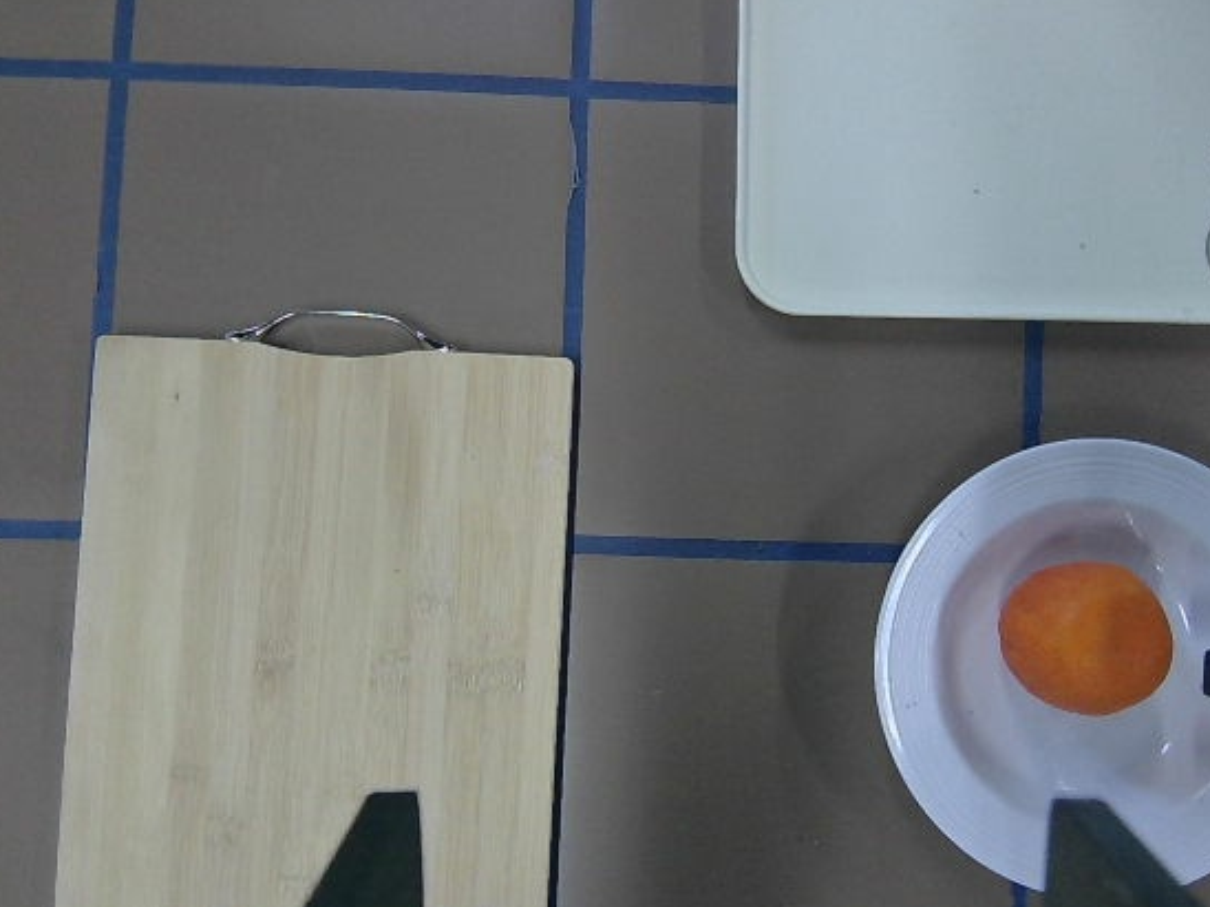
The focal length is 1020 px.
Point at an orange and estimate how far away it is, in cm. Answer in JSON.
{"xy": [1085, 630], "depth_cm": 46.0}
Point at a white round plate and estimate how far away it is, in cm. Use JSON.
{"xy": [1197, 769], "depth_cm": 51.2}
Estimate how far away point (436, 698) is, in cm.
51.5
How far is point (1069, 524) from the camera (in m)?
0.51
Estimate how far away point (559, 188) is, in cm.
53.4
